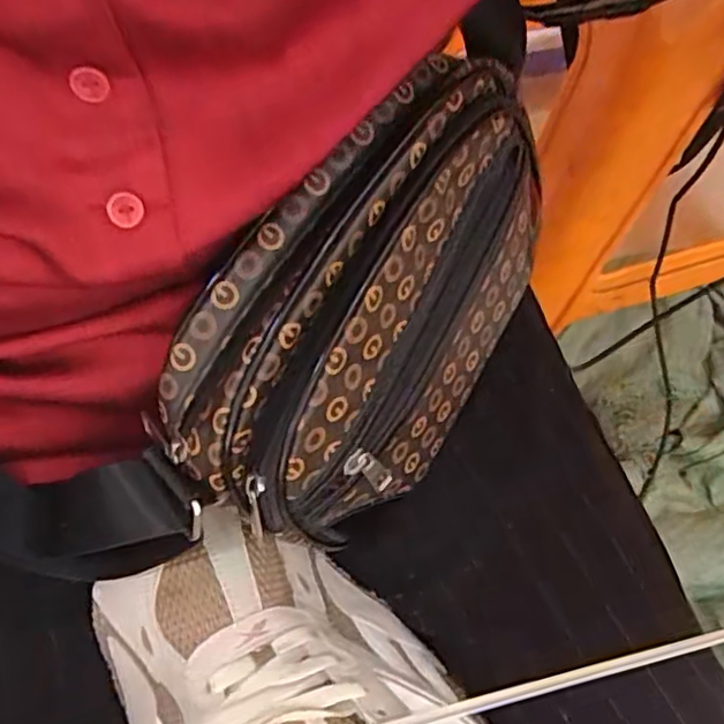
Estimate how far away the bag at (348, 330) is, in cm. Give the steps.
Opposite edges: (496, 61), (245, 510)
Actual size ~ 23.0 cm
Apparent size = sqrt((496 - 245)**2 + (510 - 61)**2) = 514 px
Focal length ~ 690 px
Depth = focal length * actual size / apparent size = 690 * 23.0 / 514 = 30.9 cm
